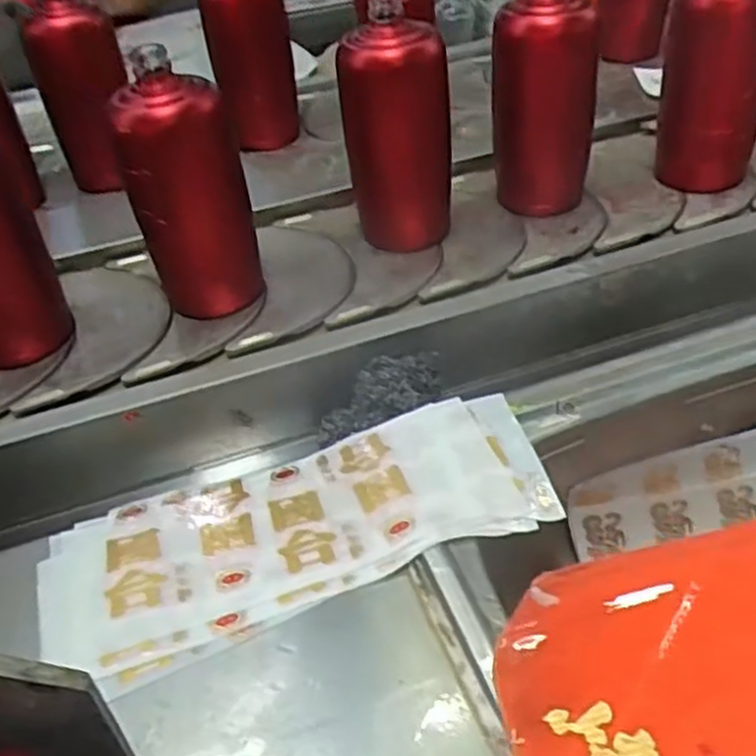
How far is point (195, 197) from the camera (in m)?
0.528
